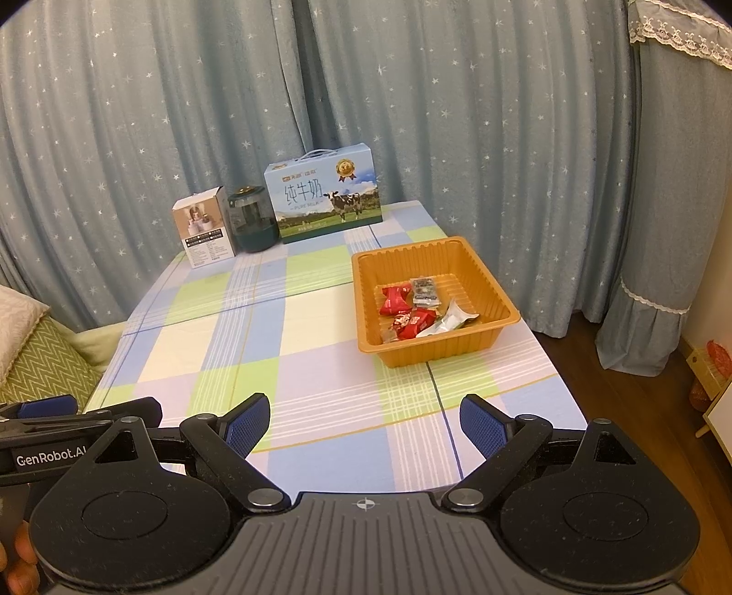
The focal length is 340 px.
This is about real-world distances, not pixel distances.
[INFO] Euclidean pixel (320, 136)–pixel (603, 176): 109.9 centimeters
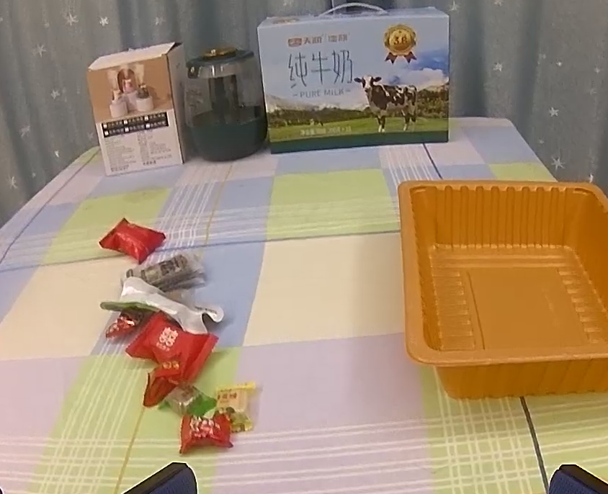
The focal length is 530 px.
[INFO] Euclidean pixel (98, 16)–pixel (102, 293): 65.7 centimeters
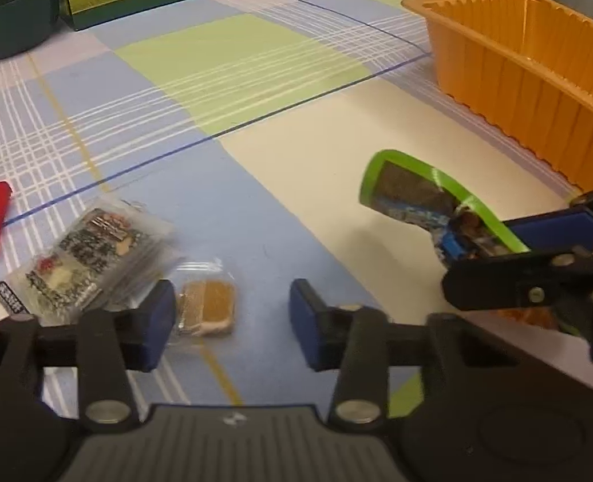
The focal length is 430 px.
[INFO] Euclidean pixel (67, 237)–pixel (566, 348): 22.7 centimeters
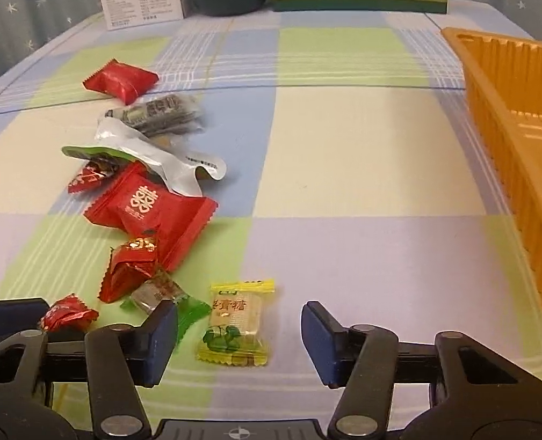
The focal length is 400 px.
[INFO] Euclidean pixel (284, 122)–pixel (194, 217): 13.1 centimeters
